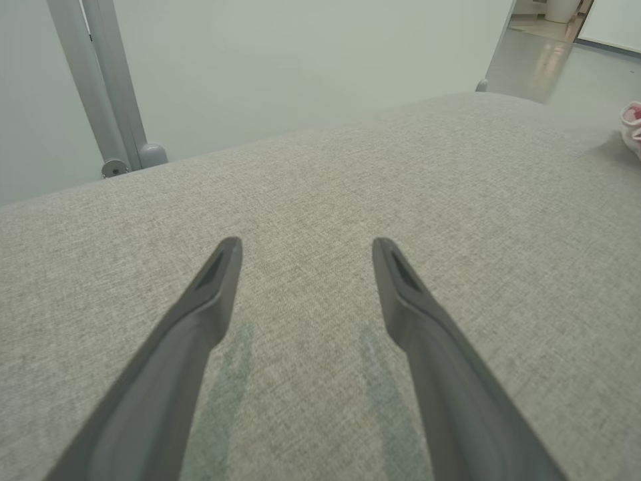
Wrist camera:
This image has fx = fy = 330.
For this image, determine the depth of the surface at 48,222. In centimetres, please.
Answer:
Roughly 17.1 centimetres from the viewpoint.
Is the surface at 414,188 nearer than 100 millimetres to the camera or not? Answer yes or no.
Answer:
No.
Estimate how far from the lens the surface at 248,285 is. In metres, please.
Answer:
Looks like 0.143 metres.
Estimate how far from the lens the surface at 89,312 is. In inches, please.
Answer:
4.9 inches, roughly.
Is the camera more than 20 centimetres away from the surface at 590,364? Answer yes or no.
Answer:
No.
